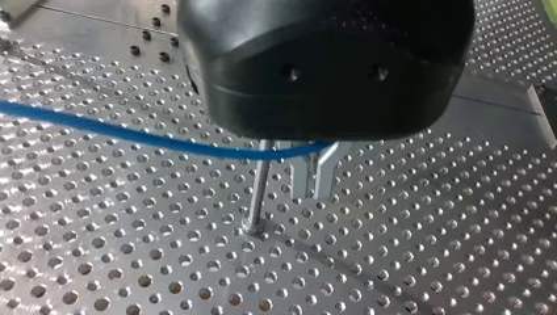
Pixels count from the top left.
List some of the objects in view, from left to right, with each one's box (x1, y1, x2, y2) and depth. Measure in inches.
small black screw: [0, 38, 13, 51]; 15.4 in
metal rod: [243, 140, 275, 235]; 11.6 in

